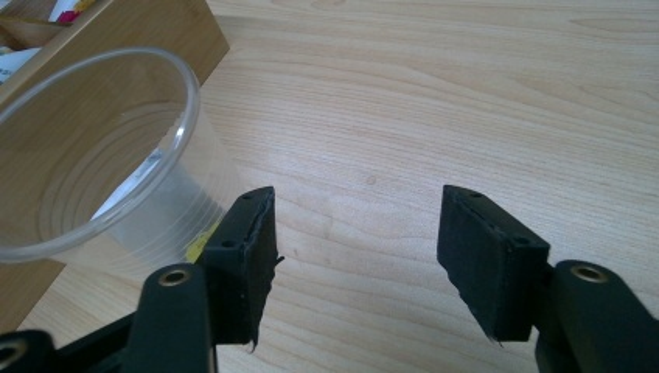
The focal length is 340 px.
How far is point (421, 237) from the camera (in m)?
0.16
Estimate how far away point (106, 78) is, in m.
0.11
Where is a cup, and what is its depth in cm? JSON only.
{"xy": [95, 159], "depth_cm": 12.7}
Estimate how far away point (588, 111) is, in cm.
17.2
